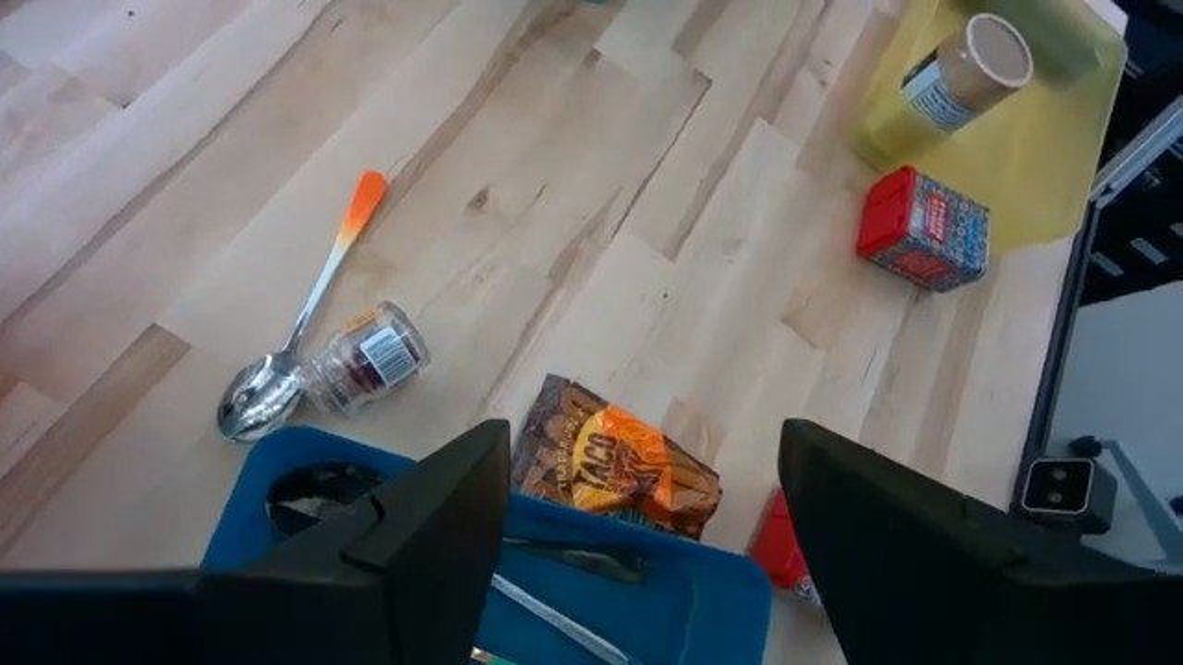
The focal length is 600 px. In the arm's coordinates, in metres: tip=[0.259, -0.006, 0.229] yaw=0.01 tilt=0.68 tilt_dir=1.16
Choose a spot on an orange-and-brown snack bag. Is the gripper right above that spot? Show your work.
Orange-and-brown snack bag: at (616, 470)
Going straight down, the gripper lands at: (479, 481)
Error right in the picture ~ 0.075 m
Error up in the picture ~ 0.006 m
Picture right, in the arm's axes = (cos(yaw), sin(yaw)) = (cos(0.01), sin(0.01)) = (1.000, 0.010)
Picture up, in the arm's axes = (-sin(yaw), cos(yaw)) = (-0.010, 1.000)
Move = error right * picture right + error up * picture up = 0.075 * (1.000, 0.010) + 0.006 * (-0.010, 1.000) = (0.075, 0.007) m
Target = tip + move = (0.259, -0.006) + (0.075, 0.007) = (0.334, 0.001) m
Distance to move = sqrt(0.075**2 + 0.007**2) = 0.075 m
Lined up (within 0.02 m)? 0.075 >= 0.02, so no
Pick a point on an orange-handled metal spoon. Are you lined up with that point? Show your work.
Orange-handled metal spoon: at (304, 316)
Going straight down, the gripper lands at: (479, 481)
Error right in the picture ~ -0.099 m
Error up in the picture ~ 0.087 m
Picture right, in the arm's axes = (cos(yaw), sin(yaw)) = (cos(0.01), sin(0.01)) = (1.000, 0.010)
Picture up, in the arm's axes = (-sin(yaw), cos(yaw)) = (-0.010, 1.000)
Move = error right * picture right + error up * picture up = -0.099 * (1.000, 0.010) + 0.087 * (-0.010, 1.000) = (-0.100, 0.086) m
Target = tip + move = (0.259, -0.006) + (-0.100, 0.086) = (0.159, 0.080) m
Distance to move = sqrt((-0.100)**2 + 0.086**2) = 0.132 m
Lined up (within 0.02 m)? 0.132 >= 0.02, so no
